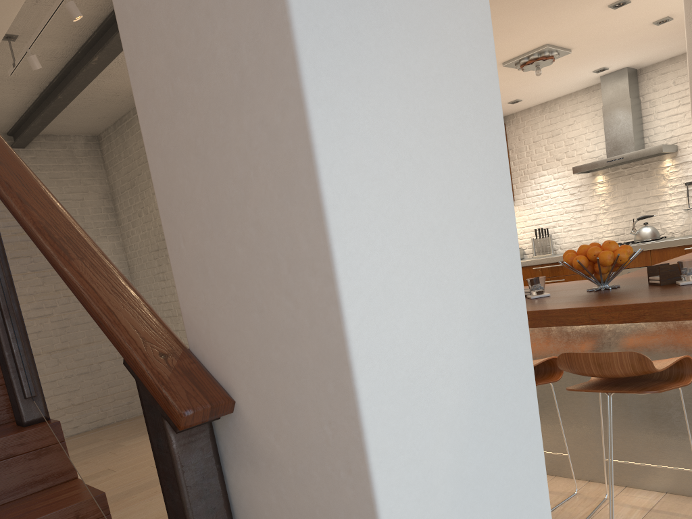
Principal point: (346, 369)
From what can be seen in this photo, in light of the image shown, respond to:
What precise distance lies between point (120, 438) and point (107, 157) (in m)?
5.79

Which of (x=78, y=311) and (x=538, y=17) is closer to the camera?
(x=78, y=311)

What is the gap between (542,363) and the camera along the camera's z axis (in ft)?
8.93

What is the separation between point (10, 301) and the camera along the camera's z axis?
171cm

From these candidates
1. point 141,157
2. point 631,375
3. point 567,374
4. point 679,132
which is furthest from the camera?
point 679,132

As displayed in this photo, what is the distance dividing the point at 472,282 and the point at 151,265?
565cm

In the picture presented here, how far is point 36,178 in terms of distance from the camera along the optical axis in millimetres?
1438

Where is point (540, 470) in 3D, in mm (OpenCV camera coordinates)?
(368, 190, 1112)

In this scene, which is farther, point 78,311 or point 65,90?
point 65,90

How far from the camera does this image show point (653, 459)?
2.64 m

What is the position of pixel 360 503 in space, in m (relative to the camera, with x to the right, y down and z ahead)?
(0.02, 0.19, 0.84)

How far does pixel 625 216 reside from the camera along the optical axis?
7.05 m

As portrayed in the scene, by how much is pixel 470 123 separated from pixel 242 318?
48 cm

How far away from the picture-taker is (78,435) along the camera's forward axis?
1.55 metres

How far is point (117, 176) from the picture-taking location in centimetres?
614

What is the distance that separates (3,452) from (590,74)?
6.93 meters

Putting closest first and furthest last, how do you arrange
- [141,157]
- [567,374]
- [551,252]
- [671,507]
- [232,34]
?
1. [232,34]
2. [671,507]
3. [567,374]
4. [141,157]
5. [551,252]

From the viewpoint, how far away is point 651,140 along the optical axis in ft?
21.8

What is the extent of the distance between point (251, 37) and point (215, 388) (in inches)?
21.4

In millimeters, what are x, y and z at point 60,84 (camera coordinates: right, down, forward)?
(-2244, -2242, 4631)

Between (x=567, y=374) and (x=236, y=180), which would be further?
(x=567, y=374)

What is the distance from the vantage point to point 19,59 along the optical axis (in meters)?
3.74

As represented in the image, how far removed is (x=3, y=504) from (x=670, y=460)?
2569 mm
